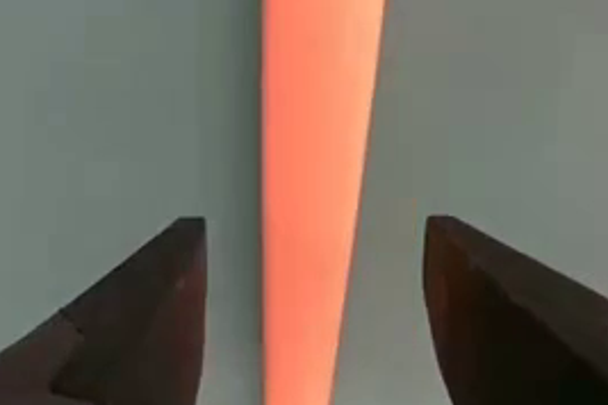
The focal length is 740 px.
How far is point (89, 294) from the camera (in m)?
0.078
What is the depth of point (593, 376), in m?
0.065
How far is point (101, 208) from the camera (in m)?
0.140
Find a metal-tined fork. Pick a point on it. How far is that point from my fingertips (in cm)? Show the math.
Where the fingertips would meet: pixel (333, 254), depth ~ 10.9 cm
Metal-tined fork: pixel (322, 67), depth ~ 12.3 cm
Ahead = object depth - fingertip depth = 12.3 - 10.9 = 1.4 cm
Right of the fingertips ~ -0.1 cm
Down from the fingertips ~ -2.9 cm
Straight-line distance = sqrt(ahead**2 + right**2 + down**2) = sqrt(1.4**2 + (-0.1)**2 + (-2.9)**2) = 3.2 cm
